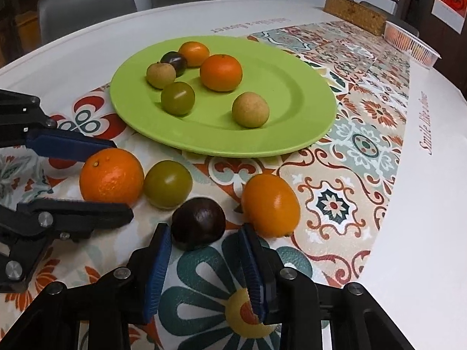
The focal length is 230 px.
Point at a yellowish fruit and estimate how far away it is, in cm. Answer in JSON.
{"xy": [250, 110], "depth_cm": 16.6}
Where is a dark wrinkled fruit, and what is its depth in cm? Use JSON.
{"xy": [200, 220], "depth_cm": 11.2}
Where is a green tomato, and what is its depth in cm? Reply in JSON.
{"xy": [168, 181], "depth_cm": 12.6}
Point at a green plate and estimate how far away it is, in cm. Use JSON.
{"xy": [300, 99], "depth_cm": 20.3}
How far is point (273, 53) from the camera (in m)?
0.259
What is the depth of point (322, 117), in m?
0.174
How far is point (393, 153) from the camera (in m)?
0.181
